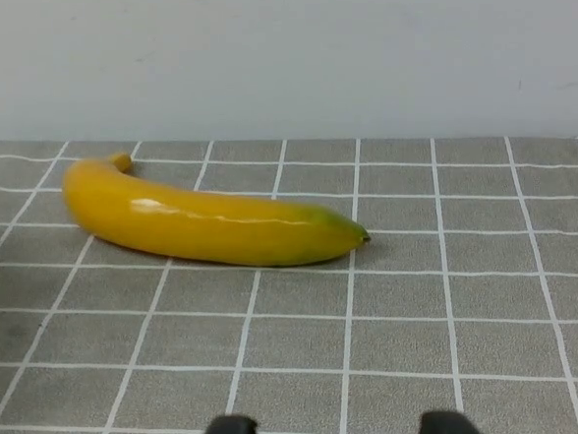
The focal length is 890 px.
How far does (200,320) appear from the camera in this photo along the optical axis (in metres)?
0.430

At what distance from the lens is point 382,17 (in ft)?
1.813

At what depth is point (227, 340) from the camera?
41.5 centimetres

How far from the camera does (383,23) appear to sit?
0.554 m

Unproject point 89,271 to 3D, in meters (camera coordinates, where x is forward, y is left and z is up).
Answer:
(0.470, 0.104, -0.029)

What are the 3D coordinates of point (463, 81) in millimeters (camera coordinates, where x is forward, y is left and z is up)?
(572, -112, 87)

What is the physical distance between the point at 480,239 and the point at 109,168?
0.688 feet

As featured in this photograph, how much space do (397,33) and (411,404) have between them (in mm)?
269

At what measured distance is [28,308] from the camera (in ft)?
1.456

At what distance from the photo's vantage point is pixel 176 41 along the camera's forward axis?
57.0 centimetres

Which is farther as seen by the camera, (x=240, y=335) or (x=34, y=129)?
(x=34, y=129)

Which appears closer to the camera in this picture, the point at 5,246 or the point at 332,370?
the point at 332,370

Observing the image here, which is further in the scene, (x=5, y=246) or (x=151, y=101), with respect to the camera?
(x=151, y=101)

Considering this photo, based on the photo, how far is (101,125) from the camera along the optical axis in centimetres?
60.5

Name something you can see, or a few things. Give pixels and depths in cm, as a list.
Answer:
- banana (206, 223): 45.3 cm

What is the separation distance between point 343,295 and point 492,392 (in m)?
0.097

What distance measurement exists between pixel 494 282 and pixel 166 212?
171mm

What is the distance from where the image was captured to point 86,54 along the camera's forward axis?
1.898ft
